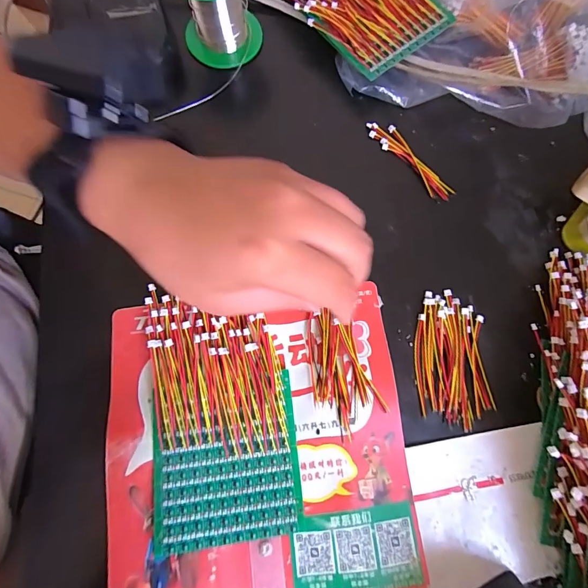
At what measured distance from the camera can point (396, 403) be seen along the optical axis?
0.267 m

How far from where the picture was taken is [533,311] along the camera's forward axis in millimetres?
284

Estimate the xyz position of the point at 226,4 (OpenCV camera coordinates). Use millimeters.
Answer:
(-52, -225, 265)

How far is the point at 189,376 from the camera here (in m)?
0.266

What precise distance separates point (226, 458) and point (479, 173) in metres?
0.297

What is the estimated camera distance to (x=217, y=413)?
266mm

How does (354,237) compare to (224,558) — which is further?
(224,558)

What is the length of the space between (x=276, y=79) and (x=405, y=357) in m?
0.281

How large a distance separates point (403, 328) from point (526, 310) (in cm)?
10.0

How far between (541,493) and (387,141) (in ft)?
0.915

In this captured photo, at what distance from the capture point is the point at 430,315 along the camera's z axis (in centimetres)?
27.8

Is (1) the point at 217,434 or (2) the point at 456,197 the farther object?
(2) the point at 456,197

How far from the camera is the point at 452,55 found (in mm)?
289

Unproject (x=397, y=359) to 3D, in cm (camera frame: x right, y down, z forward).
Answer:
(7.8, 4.7, 28.1)

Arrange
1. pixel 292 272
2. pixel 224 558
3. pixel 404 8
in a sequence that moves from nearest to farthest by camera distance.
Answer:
pixel 292 272 → pixel 224 558 → pixel 404 8

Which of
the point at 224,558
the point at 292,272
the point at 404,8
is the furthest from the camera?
the point at 404,8

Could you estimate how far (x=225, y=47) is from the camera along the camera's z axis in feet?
0.988

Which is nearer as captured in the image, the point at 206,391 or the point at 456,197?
the point at 206,391

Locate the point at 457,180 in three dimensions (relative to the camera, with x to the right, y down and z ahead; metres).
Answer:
(0.139, -0.098, 0.299)

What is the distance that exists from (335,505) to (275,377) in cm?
9.0

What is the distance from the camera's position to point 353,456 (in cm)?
26.3

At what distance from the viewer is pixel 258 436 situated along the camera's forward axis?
26.5 cm

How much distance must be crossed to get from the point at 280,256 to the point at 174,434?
17.0 centimetres
